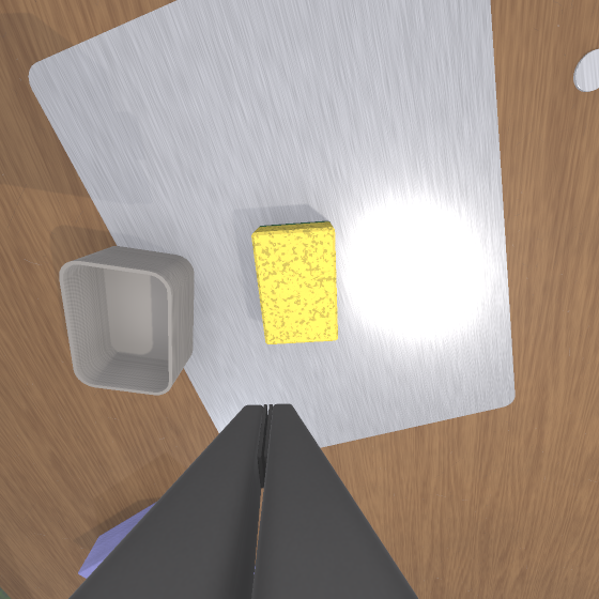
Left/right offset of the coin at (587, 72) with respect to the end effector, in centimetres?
19.8 cm right, more or less.
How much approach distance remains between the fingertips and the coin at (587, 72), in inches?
Something like 6.1 in.
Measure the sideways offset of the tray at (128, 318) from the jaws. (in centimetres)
13.5 cm left or so.
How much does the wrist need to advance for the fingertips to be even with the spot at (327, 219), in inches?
The spot at (327, 219): 6.3 in.
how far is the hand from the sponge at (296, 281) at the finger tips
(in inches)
My estimate: 5.0 in.
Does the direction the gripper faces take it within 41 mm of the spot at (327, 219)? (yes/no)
no
